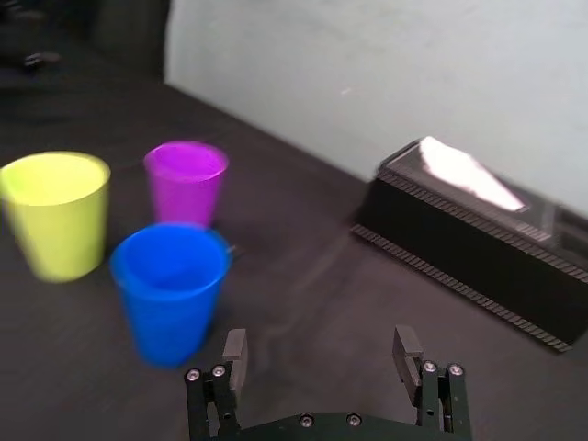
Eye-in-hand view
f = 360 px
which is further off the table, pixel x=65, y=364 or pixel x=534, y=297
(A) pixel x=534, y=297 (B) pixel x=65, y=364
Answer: A
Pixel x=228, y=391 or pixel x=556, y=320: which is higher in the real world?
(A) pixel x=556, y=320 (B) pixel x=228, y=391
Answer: B
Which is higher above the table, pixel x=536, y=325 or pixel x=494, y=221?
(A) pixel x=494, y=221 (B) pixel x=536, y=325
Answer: A
